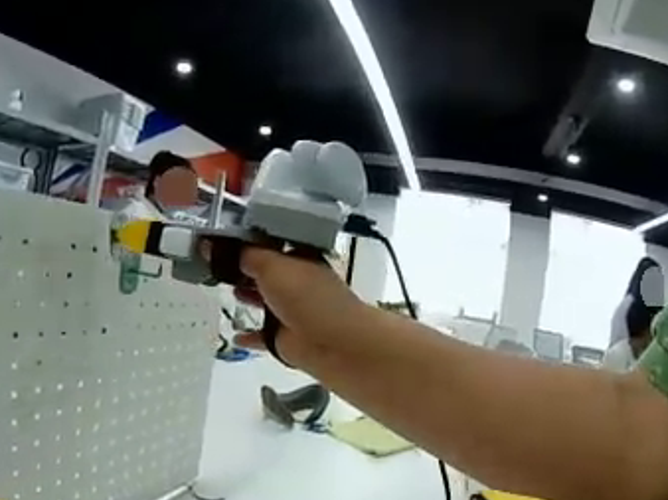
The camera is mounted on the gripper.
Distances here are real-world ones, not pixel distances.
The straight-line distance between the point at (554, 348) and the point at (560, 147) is 2.16 metres.
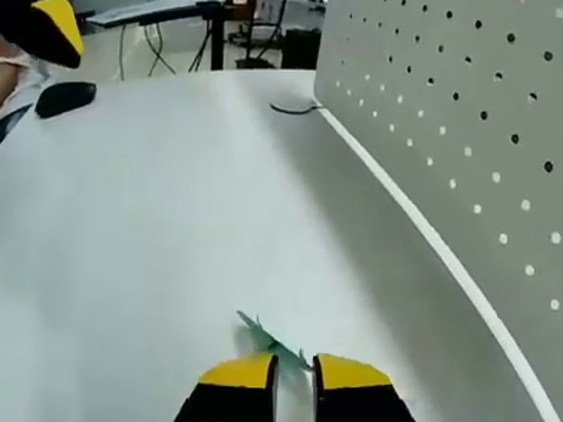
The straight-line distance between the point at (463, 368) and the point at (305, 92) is 0.38 metres.
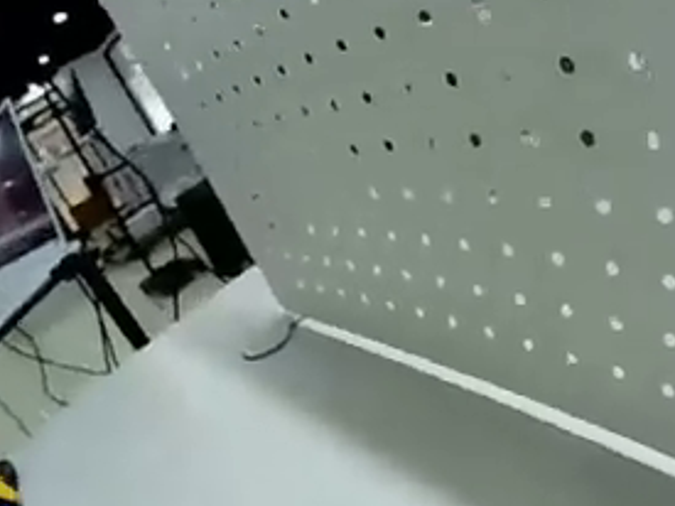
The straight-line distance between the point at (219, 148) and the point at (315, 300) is 0.14 metres.
